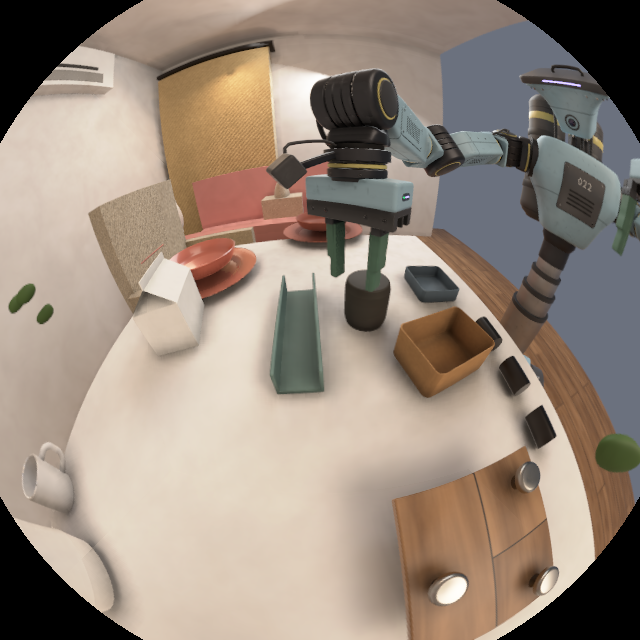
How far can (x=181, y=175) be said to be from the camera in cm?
175.8

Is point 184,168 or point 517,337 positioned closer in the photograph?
point 517,337

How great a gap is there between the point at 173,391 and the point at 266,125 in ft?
8.055

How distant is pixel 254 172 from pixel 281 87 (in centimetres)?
117.5

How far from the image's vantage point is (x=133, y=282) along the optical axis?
628mm

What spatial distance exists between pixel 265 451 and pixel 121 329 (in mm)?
1958

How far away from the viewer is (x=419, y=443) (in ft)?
0.664

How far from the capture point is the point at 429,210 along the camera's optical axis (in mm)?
2436

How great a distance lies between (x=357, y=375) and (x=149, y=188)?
3.595 ft

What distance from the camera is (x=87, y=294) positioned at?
944mm

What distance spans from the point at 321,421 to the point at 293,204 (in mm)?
1838

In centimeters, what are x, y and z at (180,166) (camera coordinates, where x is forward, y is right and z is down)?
(168.5, -155.7, -171.4)

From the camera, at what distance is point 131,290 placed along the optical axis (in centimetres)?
62.4

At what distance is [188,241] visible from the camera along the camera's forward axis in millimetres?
1012

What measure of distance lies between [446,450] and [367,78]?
0.372m

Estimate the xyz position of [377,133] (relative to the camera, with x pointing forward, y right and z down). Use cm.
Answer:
(14.4, 5.2, -16.9)

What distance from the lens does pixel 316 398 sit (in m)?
0.258

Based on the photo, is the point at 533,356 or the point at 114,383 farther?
the point at 533,356

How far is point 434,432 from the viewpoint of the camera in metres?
0.209

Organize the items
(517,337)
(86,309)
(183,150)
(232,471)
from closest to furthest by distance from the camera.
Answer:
(232,471) < (517,337) < (86,309) < (183,150)

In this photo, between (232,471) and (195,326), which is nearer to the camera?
(232,471)

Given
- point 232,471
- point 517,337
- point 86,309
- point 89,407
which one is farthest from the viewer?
point 86,309

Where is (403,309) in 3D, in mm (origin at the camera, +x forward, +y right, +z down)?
(378, 151, -19)
